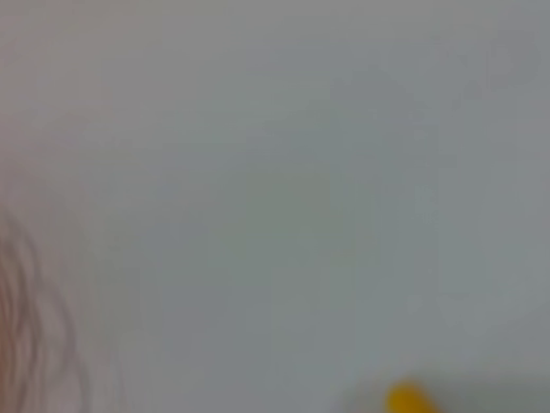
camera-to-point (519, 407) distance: 28 cm.
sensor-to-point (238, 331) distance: 30 cm.
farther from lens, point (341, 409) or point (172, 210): Point (172, 210).
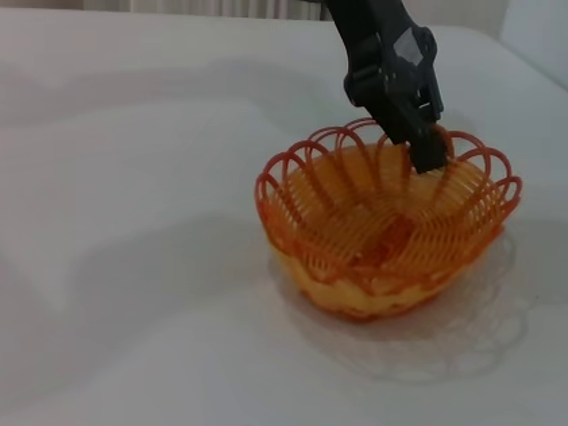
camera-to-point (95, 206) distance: 47 cm.
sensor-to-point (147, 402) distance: 33 cm.
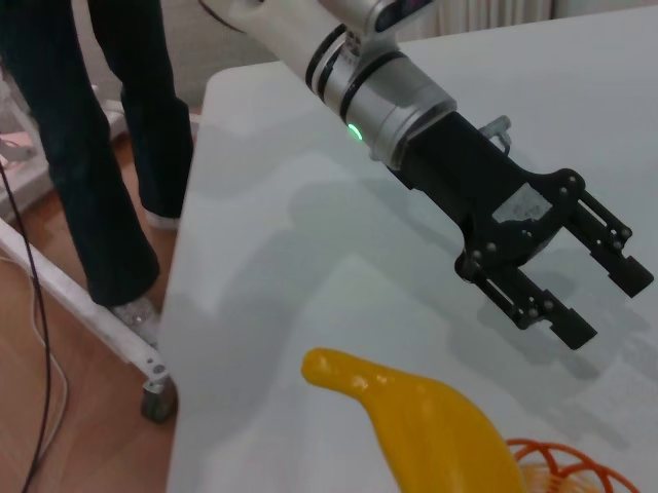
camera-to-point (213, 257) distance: 50 cm.
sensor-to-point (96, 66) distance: 218 cm.
